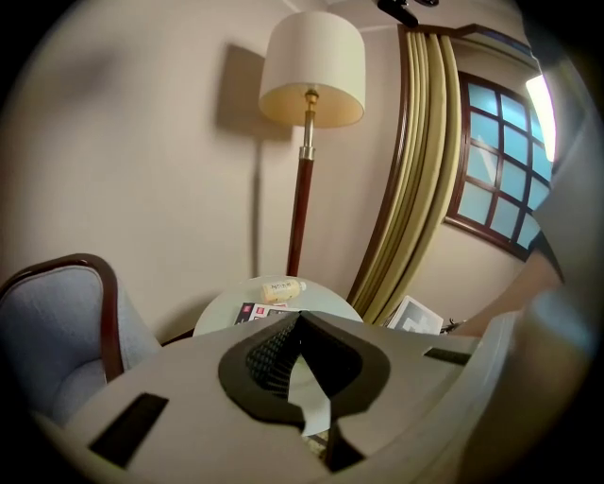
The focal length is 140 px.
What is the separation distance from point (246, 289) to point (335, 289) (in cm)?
72.5

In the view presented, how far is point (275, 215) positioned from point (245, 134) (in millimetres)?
499

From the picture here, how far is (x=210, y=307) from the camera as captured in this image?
0.369 metres

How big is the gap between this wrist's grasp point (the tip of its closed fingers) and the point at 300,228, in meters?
0.561

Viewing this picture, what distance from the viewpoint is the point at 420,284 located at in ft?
2.771

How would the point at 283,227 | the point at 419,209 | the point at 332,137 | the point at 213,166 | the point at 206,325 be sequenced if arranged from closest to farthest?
the point at 206,325 < the point at 213,166 < the point at 419,209 < the point at 332,137 < the point at 283,227

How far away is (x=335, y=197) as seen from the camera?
33.29 inches

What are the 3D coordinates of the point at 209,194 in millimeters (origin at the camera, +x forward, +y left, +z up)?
(545, 385, 194)

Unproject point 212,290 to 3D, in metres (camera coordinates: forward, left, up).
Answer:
(0.717, 0.491, -0.293)

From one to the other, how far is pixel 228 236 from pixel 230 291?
1.139 ft

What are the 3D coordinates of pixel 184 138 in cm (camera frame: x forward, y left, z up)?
(37.1, 41.8, 36.8)

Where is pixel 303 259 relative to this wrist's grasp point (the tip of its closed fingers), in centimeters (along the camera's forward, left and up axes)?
(101.0, -2.5, -10.7)

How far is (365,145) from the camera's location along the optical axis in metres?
0.661

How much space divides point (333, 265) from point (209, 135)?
98.7cm

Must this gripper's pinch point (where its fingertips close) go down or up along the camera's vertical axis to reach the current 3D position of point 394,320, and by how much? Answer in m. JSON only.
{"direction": "down", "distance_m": 0.045}

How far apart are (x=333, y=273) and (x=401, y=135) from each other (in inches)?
36.12

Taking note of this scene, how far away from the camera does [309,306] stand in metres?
0.454

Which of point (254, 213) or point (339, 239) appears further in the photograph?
point (339, 239)

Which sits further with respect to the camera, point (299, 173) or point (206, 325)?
point (299, 173)

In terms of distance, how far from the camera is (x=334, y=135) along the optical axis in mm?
745

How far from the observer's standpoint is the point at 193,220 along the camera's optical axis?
0.525 m

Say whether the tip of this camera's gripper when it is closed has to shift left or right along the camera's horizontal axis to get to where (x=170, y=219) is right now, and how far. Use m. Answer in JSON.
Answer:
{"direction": "left", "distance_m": 0.508}

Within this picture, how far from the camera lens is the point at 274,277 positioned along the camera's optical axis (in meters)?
0.549

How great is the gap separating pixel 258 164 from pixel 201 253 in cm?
52.6

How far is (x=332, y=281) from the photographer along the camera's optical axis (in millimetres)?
996

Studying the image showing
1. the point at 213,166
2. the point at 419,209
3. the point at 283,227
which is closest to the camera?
the point at 213,166

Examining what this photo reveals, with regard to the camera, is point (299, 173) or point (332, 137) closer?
point (299, 173)
